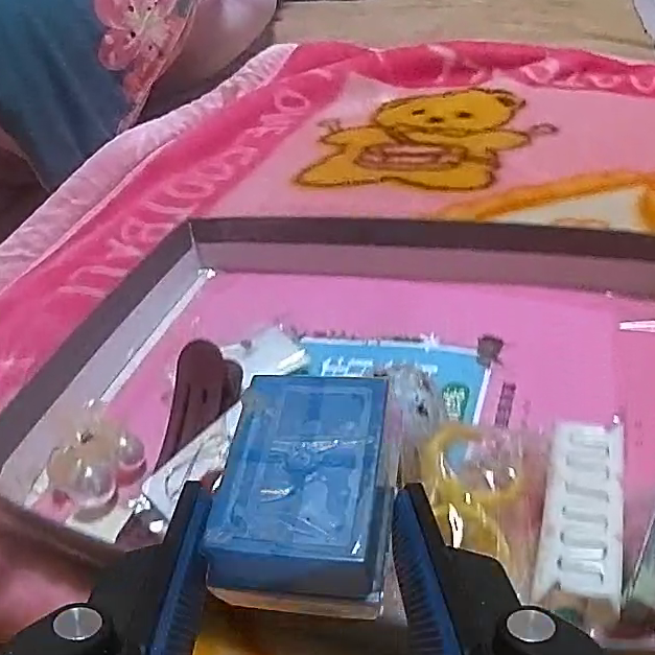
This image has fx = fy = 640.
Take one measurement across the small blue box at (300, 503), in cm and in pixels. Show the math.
Real span ~ 4.4 cm
Endpoints: (291, 610), (311, 377)
Apparent span = sqrt((311 - 291)**2 + (610 - 377)**2) = 234 px
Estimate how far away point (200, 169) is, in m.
0.541
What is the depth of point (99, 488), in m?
0.266
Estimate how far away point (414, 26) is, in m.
0.886
